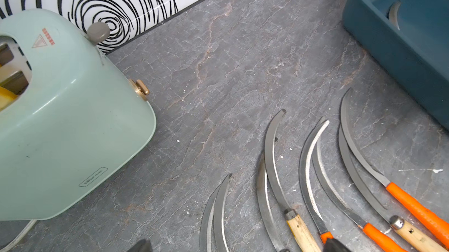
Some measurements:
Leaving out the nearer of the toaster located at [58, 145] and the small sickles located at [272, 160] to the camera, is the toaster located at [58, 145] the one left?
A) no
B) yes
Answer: A) no
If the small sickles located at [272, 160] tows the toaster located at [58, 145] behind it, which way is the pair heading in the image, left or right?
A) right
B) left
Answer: A) right
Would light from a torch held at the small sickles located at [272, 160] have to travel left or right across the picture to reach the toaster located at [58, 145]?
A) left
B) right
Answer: A) left
